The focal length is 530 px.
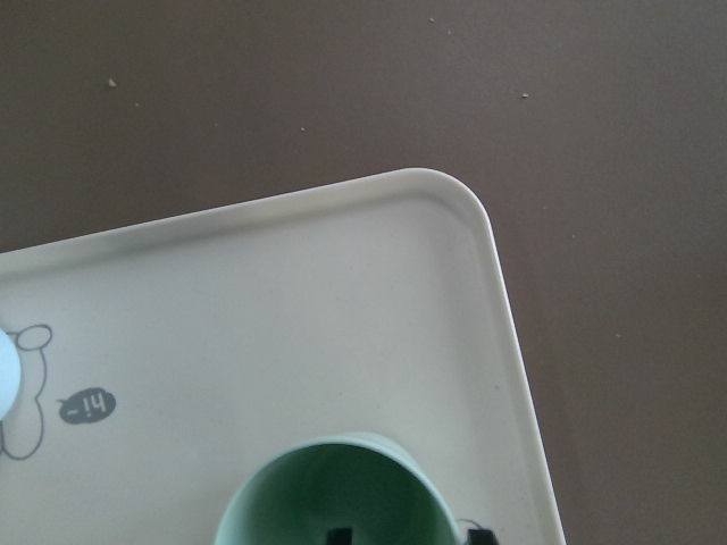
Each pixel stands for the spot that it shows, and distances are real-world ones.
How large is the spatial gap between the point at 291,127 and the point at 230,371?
0.410ft

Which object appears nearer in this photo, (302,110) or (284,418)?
(284,418)

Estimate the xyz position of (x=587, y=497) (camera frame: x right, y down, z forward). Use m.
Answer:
(0.097, 0.099, 0.229)

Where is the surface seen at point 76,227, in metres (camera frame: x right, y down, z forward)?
(-0.148, -0.022, 0.269)

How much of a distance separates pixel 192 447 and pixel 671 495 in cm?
21.5

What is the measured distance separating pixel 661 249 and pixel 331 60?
0.18 m

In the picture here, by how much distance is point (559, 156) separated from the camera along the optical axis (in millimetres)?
253

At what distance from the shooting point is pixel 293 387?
24.6 cm

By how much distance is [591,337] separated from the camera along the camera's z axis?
23.9 cm

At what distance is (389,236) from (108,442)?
0.543 ft

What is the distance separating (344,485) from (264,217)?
0.13m

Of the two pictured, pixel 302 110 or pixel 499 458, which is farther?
pixel 302 110

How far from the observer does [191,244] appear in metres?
0.26

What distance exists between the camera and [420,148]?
0.852 feet

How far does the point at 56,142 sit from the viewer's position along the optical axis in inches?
10.91

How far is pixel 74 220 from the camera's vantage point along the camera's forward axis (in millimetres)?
269

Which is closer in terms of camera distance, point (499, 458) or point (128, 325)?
point (499, 458)

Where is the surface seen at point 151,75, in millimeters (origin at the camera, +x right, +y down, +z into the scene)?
(-113, -104, 278)

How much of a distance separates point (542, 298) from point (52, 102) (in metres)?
0.27

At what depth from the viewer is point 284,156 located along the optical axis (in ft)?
0.87

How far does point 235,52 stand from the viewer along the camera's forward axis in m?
0.28
